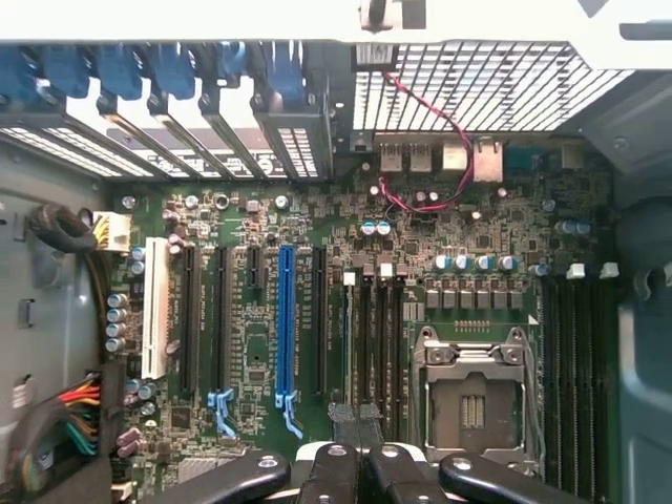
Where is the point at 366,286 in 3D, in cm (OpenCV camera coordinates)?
(2.0, 1.8, 26.0)

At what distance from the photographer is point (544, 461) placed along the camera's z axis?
0.825 ft

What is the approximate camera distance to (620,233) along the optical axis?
0.258 meters

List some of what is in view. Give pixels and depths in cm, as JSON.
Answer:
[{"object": "processor socket", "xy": [466, 394], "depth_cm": 25.6}]

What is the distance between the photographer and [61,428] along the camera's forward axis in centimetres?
23.0

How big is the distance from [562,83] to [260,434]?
25.0 centimetres

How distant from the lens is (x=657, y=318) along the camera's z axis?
9.12 inches

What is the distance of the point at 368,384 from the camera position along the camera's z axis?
0.259m

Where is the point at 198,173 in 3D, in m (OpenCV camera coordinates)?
(-0.084, -0.051, 0.255)

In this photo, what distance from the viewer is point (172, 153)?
214 millimetres

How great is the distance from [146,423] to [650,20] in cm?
31.6

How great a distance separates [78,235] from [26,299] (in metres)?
0.042

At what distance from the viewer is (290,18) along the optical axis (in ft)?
0.393

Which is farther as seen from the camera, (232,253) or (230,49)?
(232,253)

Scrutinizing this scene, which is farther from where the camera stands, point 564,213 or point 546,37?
point 564,213

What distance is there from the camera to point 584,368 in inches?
10.03

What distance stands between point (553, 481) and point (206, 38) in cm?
29.6

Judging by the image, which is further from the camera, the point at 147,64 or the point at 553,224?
the point at 553,224
